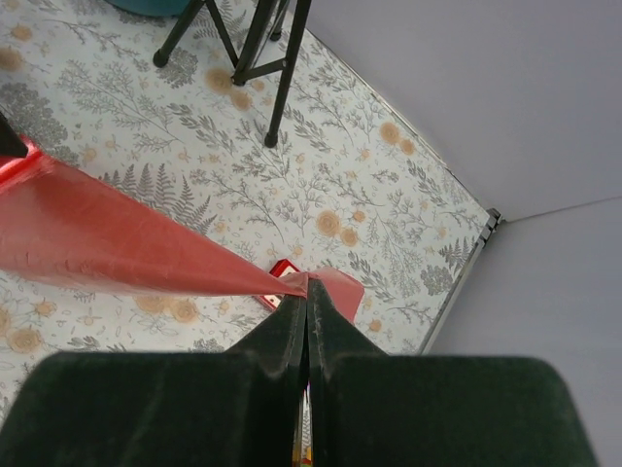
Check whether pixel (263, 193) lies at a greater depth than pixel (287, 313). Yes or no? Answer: yes
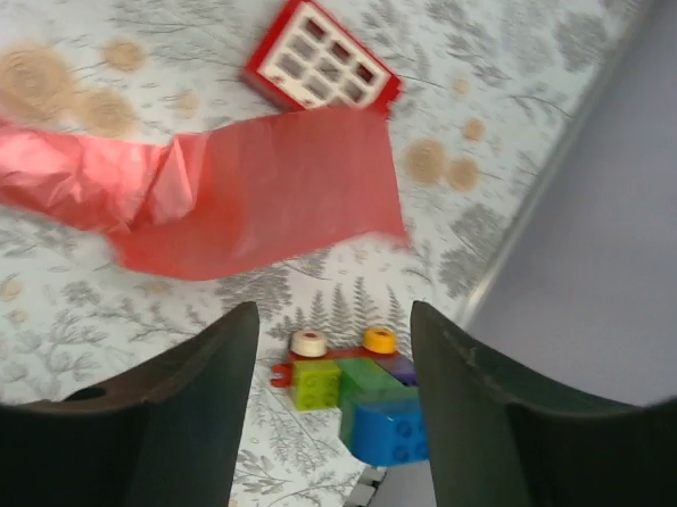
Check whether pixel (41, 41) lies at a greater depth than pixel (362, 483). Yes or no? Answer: no
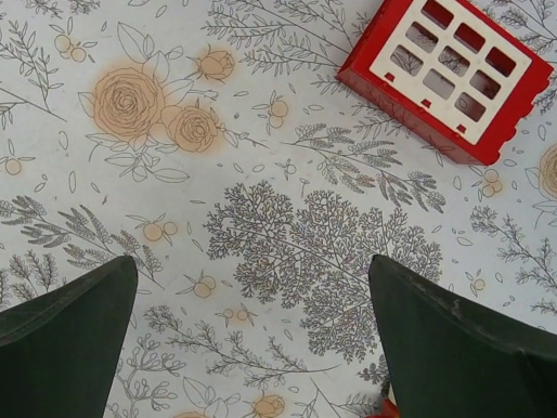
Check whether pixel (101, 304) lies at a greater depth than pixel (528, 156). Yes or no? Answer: no
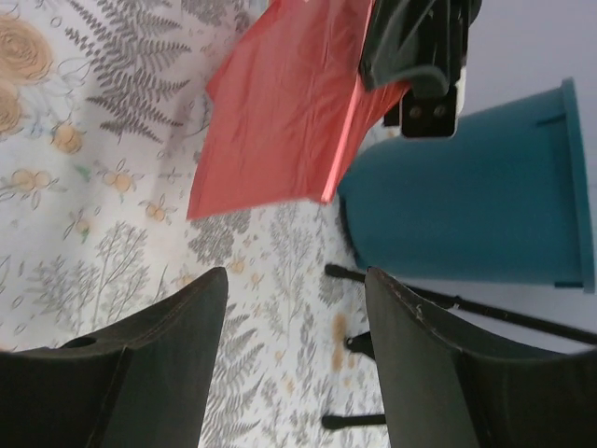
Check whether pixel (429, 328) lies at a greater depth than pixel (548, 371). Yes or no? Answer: yes
